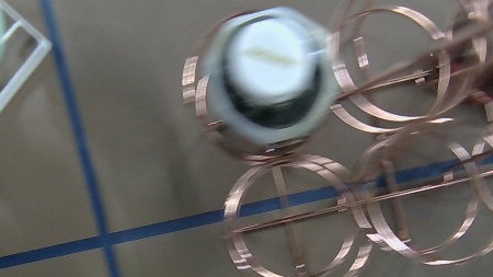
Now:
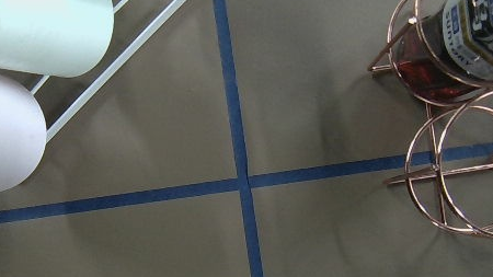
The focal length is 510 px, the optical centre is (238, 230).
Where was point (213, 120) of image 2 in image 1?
[70, 184]
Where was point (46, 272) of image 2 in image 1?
out of view
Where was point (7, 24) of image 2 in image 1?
out of view
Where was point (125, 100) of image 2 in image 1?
out of view
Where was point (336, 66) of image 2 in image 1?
[182, 121]
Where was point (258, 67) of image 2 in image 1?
[107, 129]
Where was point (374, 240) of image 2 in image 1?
out of view
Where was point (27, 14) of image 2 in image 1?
out of view
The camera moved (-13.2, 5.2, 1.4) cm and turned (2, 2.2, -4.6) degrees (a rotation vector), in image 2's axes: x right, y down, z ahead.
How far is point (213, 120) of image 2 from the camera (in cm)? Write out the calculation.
In image 1: (70, 184)
Lens distortion: small
Corrected for the turn = (70, 184) rotated by (-2, -2.2, 4.6) degrees = (52, 187)
Parallax in x = 52 - 213 = -161 px
Pixels from centre = 52 - 238 = -186 px
Depth = (focal length * move right - pixels from centre * move ahead) / parallax = (510 * (-13.2) - (-186) * 1.4) / (-161) = (-6732 - (-260.4)) / (-161) = -6471.6 / (-161) = 40.2 cm
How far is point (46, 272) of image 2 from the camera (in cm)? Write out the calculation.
In image 1: out of view, so can't triangulate
Depth: about 41.2 cm
